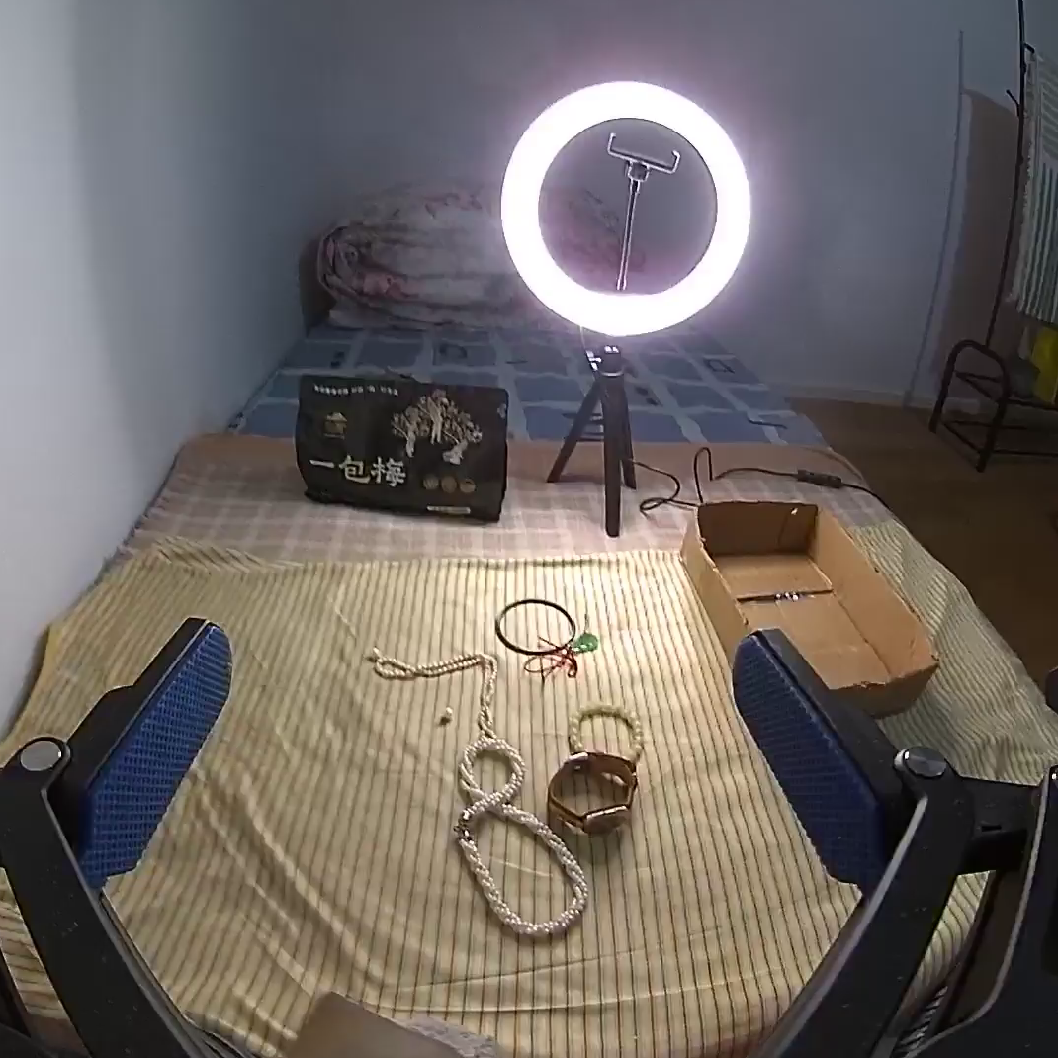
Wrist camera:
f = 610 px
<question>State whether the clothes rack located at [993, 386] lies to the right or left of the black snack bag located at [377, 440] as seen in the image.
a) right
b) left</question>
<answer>a</answer>
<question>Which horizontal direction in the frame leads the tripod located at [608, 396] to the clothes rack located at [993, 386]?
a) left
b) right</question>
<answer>b</answer>
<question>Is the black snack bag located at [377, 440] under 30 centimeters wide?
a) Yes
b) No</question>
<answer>a</answer>
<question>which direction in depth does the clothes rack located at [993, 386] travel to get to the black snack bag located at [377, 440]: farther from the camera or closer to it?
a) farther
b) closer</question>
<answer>b</answer>
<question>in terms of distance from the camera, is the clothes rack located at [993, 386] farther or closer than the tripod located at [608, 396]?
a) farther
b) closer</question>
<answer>a</answer>
